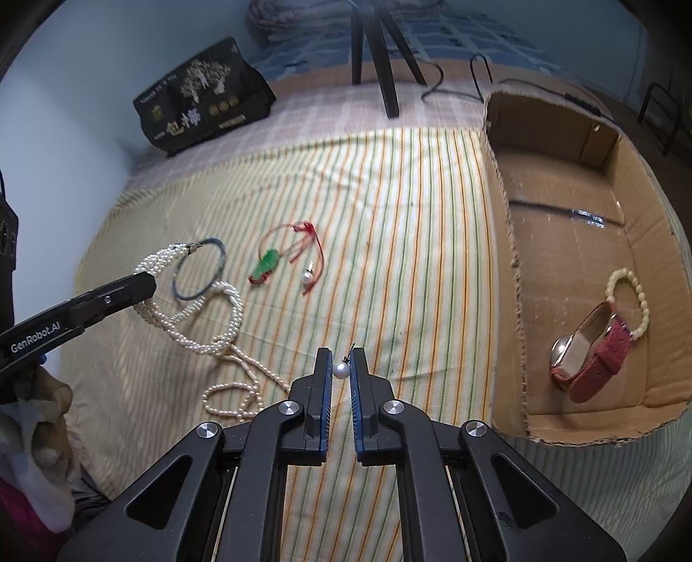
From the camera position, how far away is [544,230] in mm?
161

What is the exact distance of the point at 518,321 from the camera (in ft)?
0.313

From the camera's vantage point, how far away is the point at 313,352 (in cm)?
17.8

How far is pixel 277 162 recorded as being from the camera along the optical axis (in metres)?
0.273

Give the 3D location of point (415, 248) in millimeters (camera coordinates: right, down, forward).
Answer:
(55, -28, 188)

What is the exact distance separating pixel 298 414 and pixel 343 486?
110mm

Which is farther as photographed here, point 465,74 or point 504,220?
point 465,74

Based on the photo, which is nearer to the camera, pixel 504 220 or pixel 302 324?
pixel 504 220

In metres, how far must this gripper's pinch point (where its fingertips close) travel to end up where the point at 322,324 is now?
0.057

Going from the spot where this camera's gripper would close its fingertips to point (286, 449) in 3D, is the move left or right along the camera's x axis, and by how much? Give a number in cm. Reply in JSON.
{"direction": "left", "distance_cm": 1.7}

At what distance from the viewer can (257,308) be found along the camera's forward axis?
0.203 m

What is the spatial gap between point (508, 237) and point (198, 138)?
464mm

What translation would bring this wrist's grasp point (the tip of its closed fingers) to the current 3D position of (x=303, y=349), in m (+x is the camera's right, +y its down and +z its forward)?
(-0.026, 0.007, 0.051)

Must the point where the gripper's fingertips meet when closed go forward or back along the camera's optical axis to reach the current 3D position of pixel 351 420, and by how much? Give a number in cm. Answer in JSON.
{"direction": "forward", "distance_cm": 2.5}

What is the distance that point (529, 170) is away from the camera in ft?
0.595

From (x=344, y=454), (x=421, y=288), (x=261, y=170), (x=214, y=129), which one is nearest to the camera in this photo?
(x=344, y=454)

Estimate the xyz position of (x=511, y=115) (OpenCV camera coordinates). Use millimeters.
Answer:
(158, -159, 168)

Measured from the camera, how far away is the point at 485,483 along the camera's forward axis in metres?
0.043

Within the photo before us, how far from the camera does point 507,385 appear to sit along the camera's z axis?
4.11 inches

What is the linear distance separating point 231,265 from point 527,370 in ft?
0.813

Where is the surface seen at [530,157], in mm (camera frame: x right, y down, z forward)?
(186, -127, 187)

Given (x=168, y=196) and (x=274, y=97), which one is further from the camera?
(x=274, y=97)

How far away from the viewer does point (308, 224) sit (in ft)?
0.722

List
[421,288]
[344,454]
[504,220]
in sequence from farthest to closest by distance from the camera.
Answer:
1. [421,288]
2. [344,454]
3. [504,220]

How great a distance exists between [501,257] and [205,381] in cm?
23.6

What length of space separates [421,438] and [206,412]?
0.187 metres
